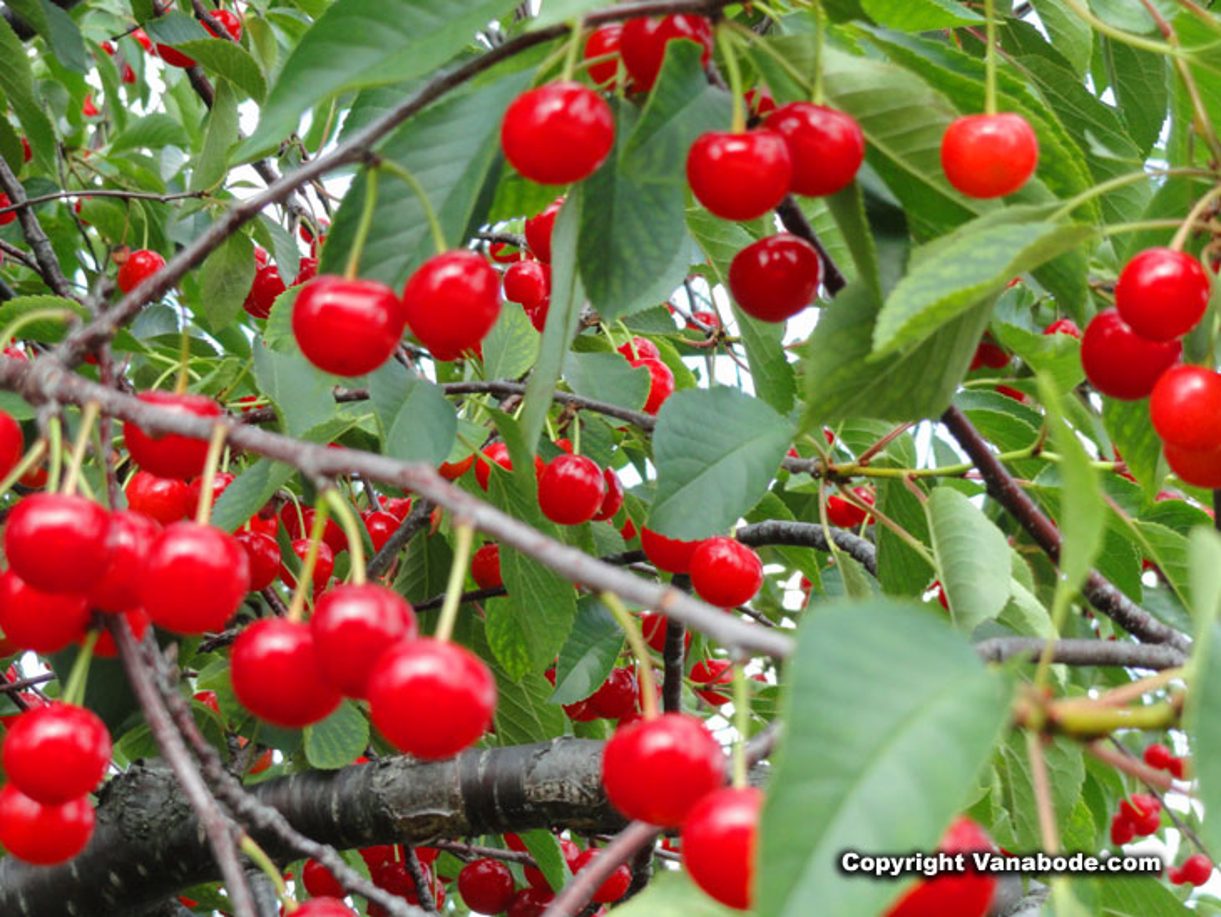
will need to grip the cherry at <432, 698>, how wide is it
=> 2.0 centimetres
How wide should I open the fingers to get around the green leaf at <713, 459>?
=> 4.4 centimetres
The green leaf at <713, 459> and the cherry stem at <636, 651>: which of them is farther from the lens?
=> The green leaf
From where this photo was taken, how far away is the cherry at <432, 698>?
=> 29.5 centimetres
